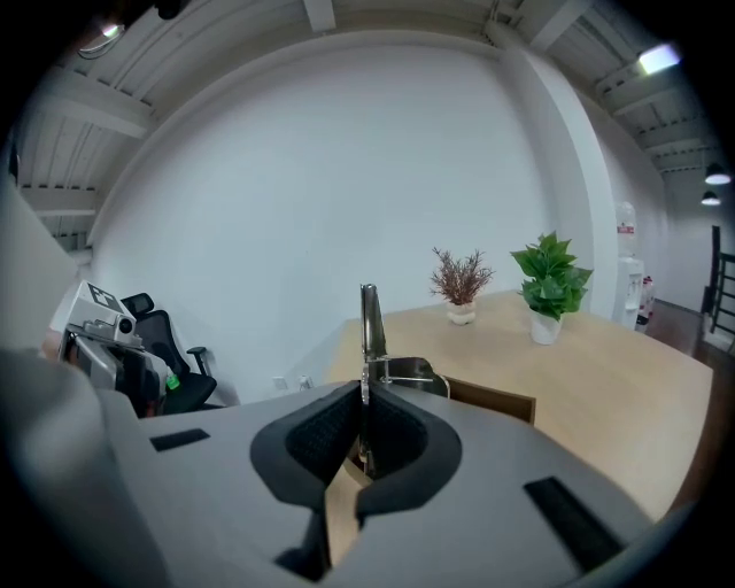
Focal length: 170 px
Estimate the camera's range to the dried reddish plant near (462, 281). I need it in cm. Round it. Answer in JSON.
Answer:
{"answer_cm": 55}
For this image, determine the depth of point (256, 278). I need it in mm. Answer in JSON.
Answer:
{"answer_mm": 868}
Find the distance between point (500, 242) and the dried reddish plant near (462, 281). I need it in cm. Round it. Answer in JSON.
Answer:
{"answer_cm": 52}
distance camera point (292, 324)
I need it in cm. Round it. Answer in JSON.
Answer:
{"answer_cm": 92}
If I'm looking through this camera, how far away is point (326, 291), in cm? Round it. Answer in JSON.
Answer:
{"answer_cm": 87}
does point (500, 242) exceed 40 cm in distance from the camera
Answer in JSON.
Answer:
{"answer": true}
